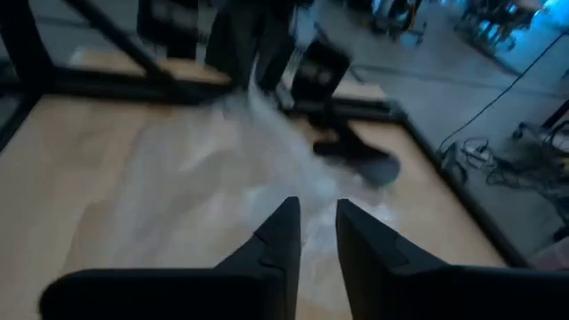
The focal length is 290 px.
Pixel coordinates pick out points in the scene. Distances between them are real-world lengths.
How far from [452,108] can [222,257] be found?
9.653ft

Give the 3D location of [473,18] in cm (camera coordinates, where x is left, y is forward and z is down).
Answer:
(-322.6, 495.7, -248.1)

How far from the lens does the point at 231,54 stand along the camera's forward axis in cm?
23.9

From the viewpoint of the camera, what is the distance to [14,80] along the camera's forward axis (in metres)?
0.461

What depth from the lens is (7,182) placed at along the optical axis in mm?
353

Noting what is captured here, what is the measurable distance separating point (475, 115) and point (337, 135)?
9.036 feet

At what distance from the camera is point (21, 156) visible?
38.5 cm

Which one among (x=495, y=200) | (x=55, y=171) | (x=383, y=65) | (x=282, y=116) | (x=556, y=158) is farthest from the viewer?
(x=383, y=65)

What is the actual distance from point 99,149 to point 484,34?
604.0 cm

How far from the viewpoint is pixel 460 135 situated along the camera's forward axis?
92.69 inches

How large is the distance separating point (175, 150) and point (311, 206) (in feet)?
0.760

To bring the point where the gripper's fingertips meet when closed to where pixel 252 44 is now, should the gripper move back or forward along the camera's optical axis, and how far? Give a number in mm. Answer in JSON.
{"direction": "forward", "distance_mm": 117}

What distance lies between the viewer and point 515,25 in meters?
4.512

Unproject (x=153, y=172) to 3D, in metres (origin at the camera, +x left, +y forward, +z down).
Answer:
(0.194, 0.418, 0.015)

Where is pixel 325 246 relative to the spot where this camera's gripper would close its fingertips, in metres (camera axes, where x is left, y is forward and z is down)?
(-0.043, 0.288, 0.099)

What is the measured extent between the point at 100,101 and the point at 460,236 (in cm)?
65.6

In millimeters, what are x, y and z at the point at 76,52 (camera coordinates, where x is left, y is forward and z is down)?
(432, 588, -223)

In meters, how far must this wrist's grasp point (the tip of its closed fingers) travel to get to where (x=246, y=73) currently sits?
0.137

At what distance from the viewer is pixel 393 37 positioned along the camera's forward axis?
12.904 ft

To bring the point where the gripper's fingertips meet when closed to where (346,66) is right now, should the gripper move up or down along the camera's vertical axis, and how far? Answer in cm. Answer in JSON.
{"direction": "up", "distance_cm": 11.3}

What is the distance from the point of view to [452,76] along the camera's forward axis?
3.397 m

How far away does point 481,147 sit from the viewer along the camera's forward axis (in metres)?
2.217

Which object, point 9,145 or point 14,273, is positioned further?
point 9,145

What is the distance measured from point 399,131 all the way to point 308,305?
18.97 inches

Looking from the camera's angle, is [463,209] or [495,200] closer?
[463,209]

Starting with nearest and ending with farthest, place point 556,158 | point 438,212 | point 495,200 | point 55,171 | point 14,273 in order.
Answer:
point 14,273 < point 55,171 < point 438,212 < point 495,200 < point 556,158

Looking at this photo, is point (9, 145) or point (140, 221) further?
point (9, 145)
